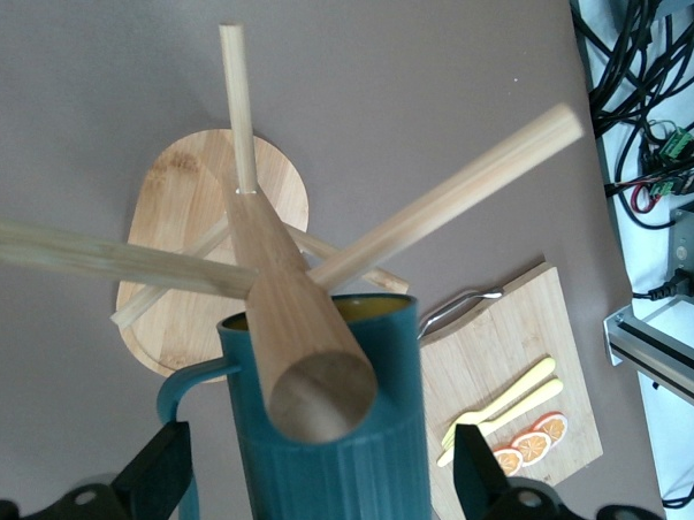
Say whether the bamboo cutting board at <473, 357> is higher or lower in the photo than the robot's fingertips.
Higher
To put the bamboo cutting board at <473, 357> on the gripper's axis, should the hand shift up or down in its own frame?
Down
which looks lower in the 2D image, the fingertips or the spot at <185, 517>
The spot at <185, 517>
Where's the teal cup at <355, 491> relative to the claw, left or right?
Right
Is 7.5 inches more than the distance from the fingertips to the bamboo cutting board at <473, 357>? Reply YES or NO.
NO
